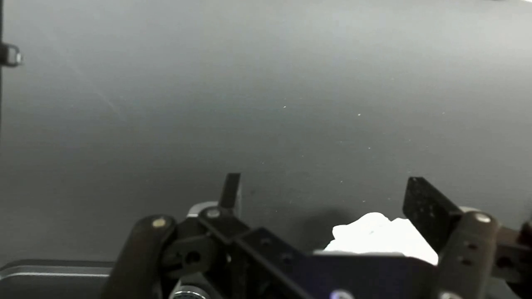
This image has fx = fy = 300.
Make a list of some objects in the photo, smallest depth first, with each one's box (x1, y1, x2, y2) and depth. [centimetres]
1. white crumpled tissue: [323, 212, 438, 265], 43.4 cm
2. black plastic tray: [0, 260, 113, 299], 47.8 cm

